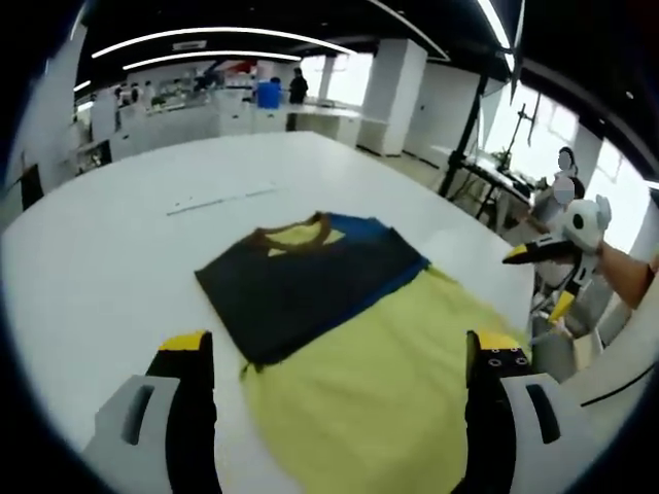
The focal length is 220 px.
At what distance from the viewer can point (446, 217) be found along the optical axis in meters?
0.532

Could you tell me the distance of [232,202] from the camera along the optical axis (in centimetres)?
40.4

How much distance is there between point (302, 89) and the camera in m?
3.453

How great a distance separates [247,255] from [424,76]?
202.61 inches

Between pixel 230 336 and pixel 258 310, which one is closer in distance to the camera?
pixel 230 336

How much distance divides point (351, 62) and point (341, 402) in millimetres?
5887

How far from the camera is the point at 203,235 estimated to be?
1.035ft

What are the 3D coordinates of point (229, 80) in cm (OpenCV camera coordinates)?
(-274.9, -411.5, 388.1)

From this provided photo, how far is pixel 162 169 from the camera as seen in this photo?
0.495m

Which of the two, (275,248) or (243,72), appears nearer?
(275,248)

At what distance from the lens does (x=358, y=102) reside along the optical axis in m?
4.198

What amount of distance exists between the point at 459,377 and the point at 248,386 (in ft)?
0.768

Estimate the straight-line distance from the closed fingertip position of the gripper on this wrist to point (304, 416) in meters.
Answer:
0.111

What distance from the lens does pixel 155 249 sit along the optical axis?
0.266m

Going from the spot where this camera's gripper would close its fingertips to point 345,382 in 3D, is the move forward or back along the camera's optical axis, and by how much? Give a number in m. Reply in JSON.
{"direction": "forward", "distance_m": 0.061}

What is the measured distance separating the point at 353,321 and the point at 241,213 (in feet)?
0.926

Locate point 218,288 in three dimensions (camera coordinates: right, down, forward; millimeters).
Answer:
(-145, 55, 235)

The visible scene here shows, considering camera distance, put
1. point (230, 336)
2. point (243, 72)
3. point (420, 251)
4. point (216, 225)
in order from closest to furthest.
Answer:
1. point (230, 336)
2. point (216, 225)
3. point (420, 251)
4. point (243, 72)

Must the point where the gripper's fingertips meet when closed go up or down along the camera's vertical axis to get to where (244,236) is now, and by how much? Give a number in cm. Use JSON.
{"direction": "up", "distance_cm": 6.2}

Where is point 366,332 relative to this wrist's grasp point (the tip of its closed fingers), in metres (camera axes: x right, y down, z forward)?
(0.035, 0.053, 0.112)

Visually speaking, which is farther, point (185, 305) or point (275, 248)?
point (275, 248)

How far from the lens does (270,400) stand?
15.4 centimetres

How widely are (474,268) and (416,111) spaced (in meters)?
4.801

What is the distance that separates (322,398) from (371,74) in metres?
4.709

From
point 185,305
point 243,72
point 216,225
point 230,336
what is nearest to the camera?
point 230,336

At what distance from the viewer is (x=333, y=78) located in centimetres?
444.0

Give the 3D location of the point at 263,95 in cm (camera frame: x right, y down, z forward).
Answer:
(-87.6, -174.0, 203.2)
